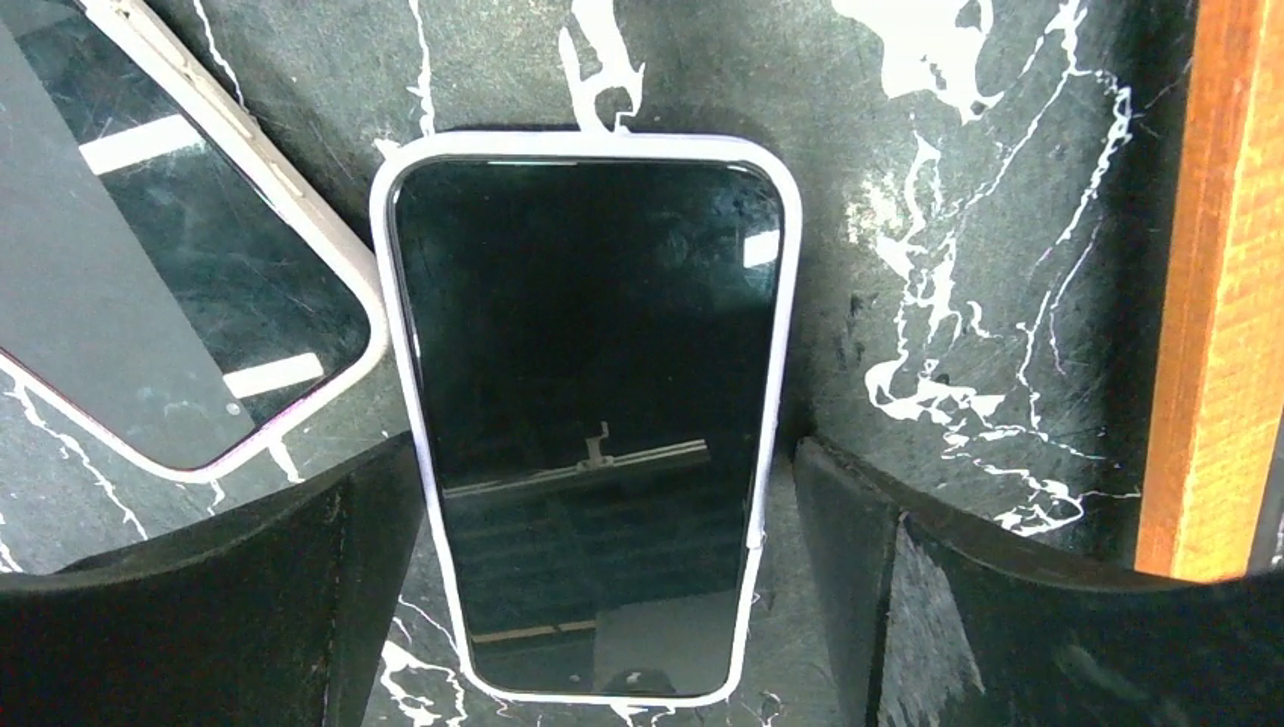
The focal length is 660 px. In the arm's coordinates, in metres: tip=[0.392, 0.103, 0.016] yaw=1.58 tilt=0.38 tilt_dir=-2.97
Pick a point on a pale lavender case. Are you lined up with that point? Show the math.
Pale lavender case: pixel (591, 411)
Spot straight below the gripper: (608, 447)
Offset right in the picture: about -0.002 m
Offset up in the picture: about 0.016 m
Picture right, in the arm's axes = (cos(yaw), sin(yaw)) = (cos(1.58), sin(1.58)) = (-0.009, 1.000)
Picture up, in the arm's axes = (-sin(yaw), cos(yaw)) = (-1.000, -0.009)
Move = offset right * picture right + offset up * picture up = -0.002 * (-0.009, 1.000) + 0.016 * (-1.000, -0.009) = (-0.016, -0.002) m
Goal = tip + move = (0.392, 0.103) + (-0.016, -0.002) = (0.376, 0.101) m
Length of the move = sqrt((-0.016)^2 + (-0.002)^2) = 0.016 m
Lined up (within 0.02 m)? 0.016 < 0.02, so yes
